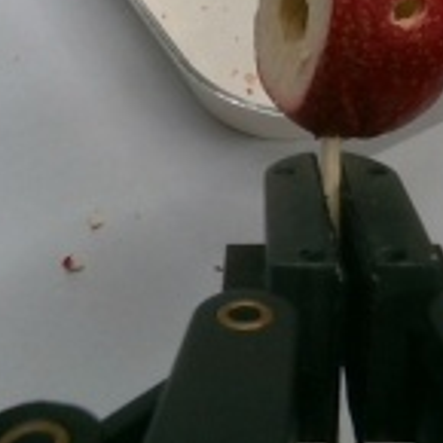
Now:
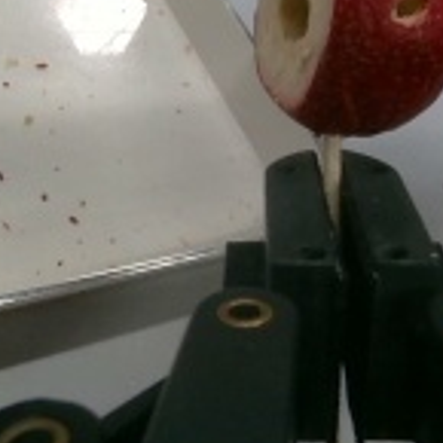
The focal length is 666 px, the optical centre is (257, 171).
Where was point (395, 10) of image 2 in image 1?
moved
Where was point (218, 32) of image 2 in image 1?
out of view
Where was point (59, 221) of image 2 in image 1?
hidden
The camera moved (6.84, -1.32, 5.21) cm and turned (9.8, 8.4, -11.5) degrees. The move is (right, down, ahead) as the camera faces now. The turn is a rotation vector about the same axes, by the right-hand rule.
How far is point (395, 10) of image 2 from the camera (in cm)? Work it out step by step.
Match in image 1: it moved, so can't triangulate
Depth by eye ≈ 7.5 cm
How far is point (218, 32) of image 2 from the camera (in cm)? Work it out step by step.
Match in image 1: out of view, so can't triangulate
Depth by eye ≈ 21.0 cm
